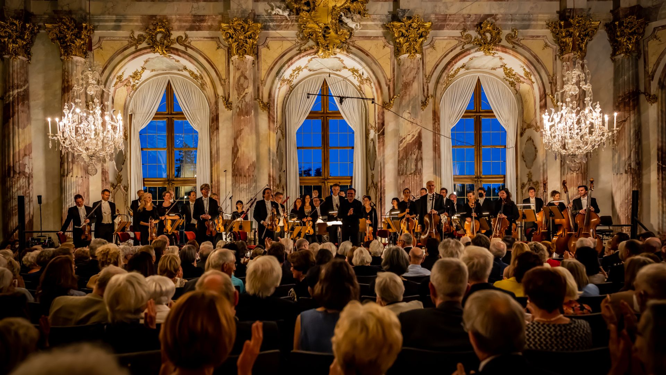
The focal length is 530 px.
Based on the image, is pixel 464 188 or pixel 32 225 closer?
pixel 32 225

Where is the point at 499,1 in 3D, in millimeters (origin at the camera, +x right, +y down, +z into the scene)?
(4031, -4493, 12906)

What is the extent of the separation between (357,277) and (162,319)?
221 centimetres

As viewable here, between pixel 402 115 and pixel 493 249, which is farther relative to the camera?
pixel 402 115

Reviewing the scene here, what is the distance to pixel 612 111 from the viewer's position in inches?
507

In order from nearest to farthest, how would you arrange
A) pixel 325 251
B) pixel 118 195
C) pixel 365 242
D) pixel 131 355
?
1. pixel 131 355
2. pixel 325 251
3. pixel 365 242
4. pixel 118 195

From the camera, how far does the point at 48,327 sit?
271 cm

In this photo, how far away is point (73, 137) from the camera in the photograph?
37.8ft

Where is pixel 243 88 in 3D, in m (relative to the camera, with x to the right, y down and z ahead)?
(-2.11, -2.33, 12.59)

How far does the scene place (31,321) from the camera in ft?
11.6

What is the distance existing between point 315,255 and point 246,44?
8.20 meters

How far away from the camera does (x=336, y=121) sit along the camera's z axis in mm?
15297

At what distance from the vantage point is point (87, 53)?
12.5 m

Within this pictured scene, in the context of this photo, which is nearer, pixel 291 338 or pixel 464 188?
pixel 291 338

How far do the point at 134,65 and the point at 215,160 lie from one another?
10.4ft

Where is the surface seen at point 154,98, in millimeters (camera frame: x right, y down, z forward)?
(-4892, -2444, 14656)

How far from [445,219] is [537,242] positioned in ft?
20.0

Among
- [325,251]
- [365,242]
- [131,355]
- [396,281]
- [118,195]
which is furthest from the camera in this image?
[118,195]

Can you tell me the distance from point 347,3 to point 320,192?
203 inches

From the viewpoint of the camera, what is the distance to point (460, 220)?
11.8m

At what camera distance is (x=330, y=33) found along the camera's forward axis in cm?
1281

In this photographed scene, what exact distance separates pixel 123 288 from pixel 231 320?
1.17 meters

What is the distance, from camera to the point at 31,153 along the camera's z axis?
12266mm
